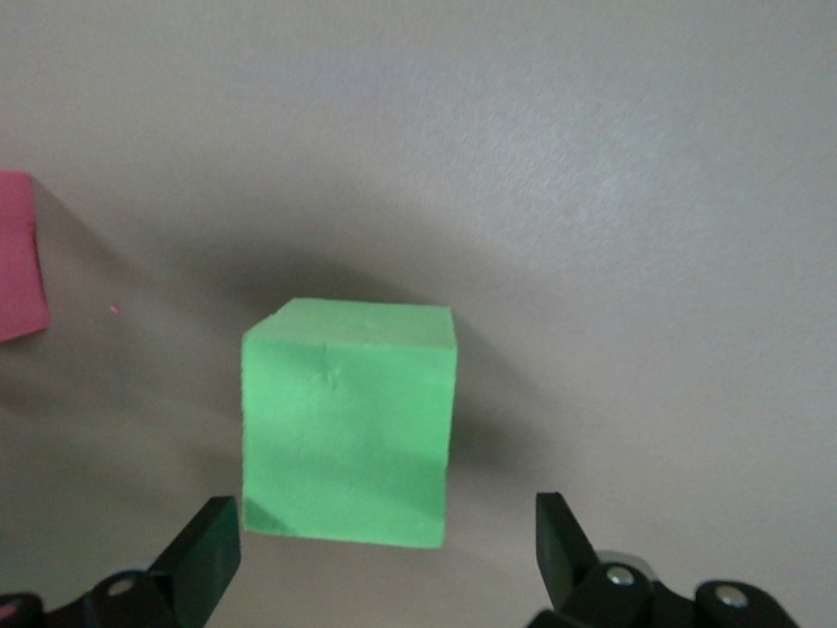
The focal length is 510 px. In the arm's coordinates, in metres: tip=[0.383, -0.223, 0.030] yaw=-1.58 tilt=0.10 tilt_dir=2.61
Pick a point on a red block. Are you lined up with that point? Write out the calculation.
Red block: at (24, 314)
Where the gripper would land: (388, 500)
Gap right in the picture ≈ -0.138 m
Gap up in the picture ≈ 0.056 m
Picture right, in the arm's axes = (cos(yaw), sin(yaw)) = (cos(-1.58), sin(-1.58)) = (-0.009, -1.000)
Picture up, in the arm's axes = (-sin(yaw), cos(yaw)) = (1.000, -0.009)
Move = gap right × picture right + gap up × picture up = -0.138 × (-0.009, -1.000) + 0.056 × (1.000, -0.009) = (0.057, 0.137) m
Target = tip + move = (0.383, -0.223) + (0.057, 0.137) = (0.440, -0.086) m
Length of the move = √(0.057² + 0.137²) = 0.148 m
Lined up (within 0.02 m)? 0.148 ≥ 0.02, so no
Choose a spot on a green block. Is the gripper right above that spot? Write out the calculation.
Green block: at (347, 380)
Where the gripper would land: (388, 500)
Gap right in the picture ≈ -0.006 m
Gap up in the picture ≈ 0.049 m
Picture right, in the arm's axes = (cos(yaw), sin(yaw)) = (cos(-1.58), sin(-1.58)) = (-0.009, -1.000)
Picture up, in the arm's axes = (-sin(yaw), cos(yaw)) = (1.000, -0.009)
Move = gap right × picture right + gap up × picture up = -0.006 × (-0.009, -1.000) + 0.049 × (1.000, -0.009) = (0.049, 0.006) m
Target = tip + move = (0.383, -0.223) + (0.049, 0.006) = (0.432, -0.217) m
Length of the move = √(0.049² + 0.006²) = 0.049 m
Lined up (within 0.02 m)? 0.049 ≥ 0.02, so no
